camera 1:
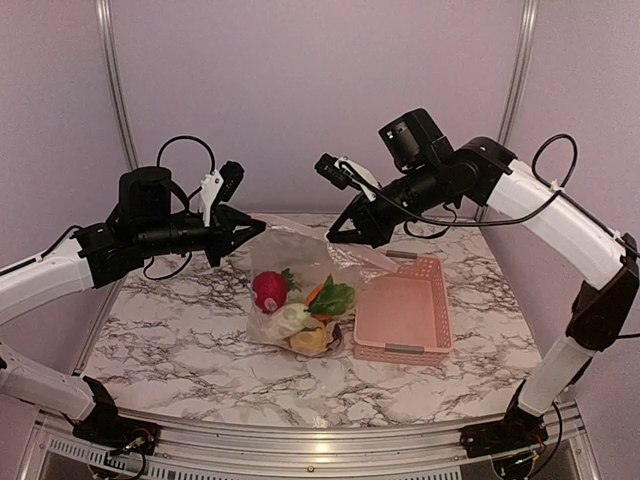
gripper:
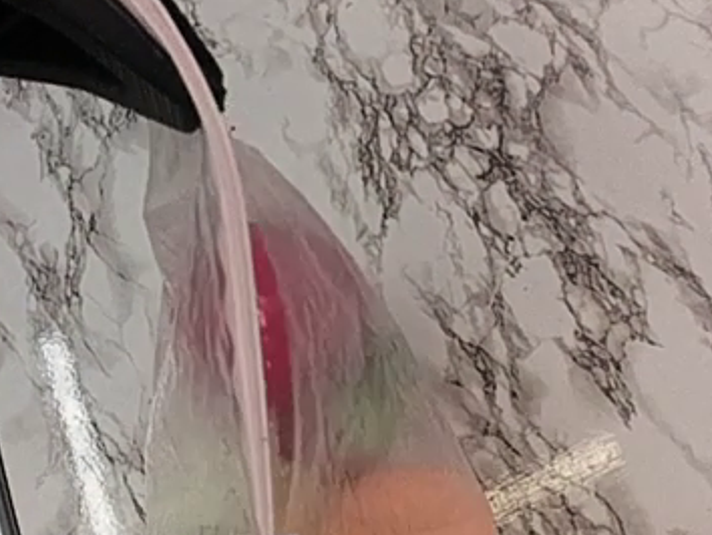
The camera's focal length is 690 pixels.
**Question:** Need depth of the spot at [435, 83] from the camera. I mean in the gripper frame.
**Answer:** Around 50.3 cm.

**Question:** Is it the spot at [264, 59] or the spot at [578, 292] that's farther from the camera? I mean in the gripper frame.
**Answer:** Looks like the spot at [264, 59].

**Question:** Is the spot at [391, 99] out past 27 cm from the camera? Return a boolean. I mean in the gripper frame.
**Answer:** True

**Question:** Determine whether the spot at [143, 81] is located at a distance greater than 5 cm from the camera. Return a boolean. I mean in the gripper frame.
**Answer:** True

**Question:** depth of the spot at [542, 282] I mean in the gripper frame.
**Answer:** The depth is 44.3 cm.

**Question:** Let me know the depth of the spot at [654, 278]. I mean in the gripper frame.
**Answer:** About 44.2 cm from the camera.

